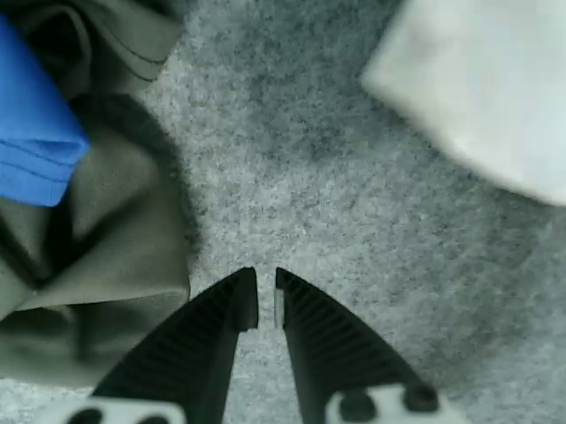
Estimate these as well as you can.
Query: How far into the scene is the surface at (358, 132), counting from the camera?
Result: Around 14.6 centimetres.
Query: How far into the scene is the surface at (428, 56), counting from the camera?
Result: Around 13.4 centimetres.
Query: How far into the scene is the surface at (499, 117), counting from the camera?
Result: Around 14.7 centimetres.
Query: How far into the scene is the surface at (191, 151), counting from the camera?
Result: Around 14.5 centimetres.
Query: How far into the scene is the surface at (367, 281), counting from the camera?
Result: Around 18.3 centimetres.
